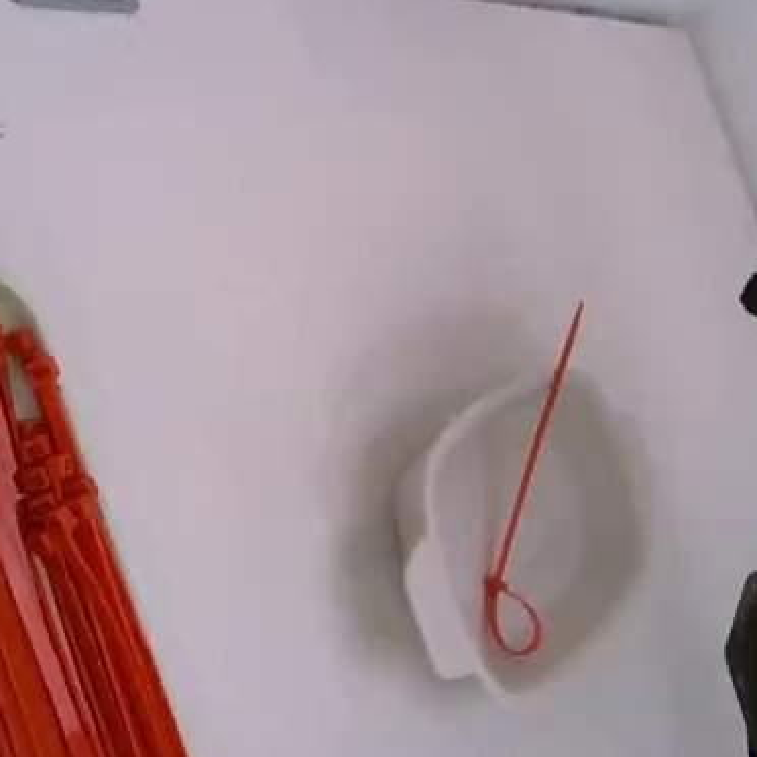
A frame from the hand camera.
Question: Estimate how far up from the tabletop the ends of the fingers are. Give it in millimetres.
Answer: 208 mm.

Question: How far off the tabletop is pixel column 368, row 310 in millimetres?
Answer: 0 mm.

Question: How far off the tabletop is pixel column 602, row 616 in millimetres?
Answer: 35 mm.

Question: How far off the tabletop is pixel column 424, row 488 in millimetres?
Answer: 38 mm.

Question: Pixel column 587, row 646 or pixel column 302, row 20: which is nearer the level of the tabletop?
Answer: Pixel column 302, row 20.

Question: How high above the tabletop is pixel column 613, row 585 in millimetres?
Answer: 32 mm.

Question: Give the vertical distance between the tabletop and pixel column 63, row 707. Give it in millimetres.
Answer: 17 mm.

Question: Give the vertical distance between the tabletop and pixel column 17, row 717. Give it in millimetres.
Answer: 17 mm.

